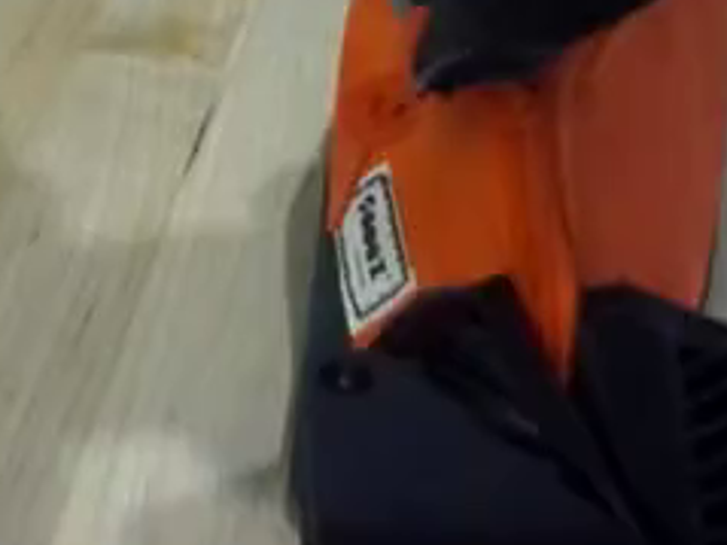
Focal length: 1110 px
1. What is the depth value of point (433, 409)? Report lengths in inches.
6.1
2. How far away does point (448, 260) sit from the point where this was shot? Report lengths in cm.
20.2
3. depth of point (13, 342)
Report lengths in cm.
27.0
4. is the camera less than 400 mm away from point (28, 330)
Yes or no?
yes
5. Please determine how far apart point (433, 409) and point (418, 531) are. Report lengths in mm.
22
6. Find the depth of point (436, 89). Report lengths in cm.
20.2
